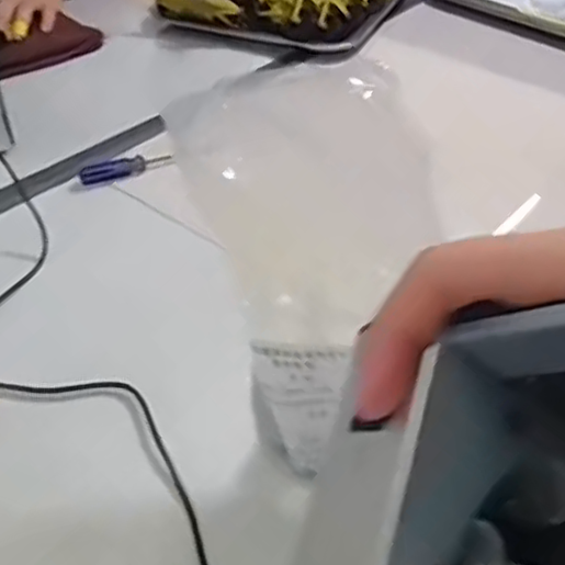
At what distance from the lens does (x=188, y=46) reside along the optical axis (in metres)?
0.792

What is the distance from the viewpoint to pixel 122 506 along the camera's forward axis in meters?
0.380

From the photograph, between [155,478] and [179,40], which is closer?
[155,478]

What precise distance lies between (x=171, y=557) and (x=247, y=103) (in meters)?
0.216

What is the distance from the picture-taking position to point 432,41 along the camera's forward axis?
2.918 feet

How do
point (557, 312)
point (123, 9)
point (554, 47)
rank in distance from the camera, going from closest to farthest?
point (557, 312) → point (554, 47) → point (123, 9)

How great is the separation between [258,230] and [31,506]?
0.179 meters

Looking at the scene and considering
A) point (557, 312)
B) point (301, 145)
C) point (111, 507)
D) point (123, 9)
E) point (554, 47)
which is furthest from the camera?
point (123, 9)

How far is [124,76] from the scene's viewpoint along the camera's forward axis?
806 millimetres

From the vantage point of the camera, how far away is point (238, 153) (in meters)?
0.326

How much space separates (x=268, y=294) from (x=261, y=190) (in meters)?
0.048

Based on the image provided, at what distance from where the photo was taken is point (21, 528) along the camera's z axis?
0.367 meters

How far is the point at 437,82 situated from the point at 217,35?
0.848ft

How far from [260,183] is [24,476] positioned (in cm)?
19.7

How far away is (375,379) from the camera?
0.597 feet

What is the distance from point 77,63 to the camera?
2.595 feet

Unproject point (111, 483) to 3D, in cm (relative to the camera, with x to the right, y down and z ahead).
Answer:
(-8.8, 10.3, 39.1)

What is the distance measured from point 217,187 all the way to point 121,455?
0.164 meters

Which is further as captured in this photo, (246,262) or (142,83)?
(142,83)

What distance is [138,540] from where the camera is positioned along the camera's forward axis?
0.365m

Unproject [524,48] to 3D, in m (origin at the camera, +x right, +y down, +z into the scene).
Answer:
(0.287, -0.277, 0.810)

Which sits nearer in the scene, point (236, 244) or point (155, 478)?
point (236, 244)

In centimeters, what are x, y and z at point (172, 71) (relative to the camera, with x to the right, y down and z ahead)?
(-12.3, -23.8, 80.4)
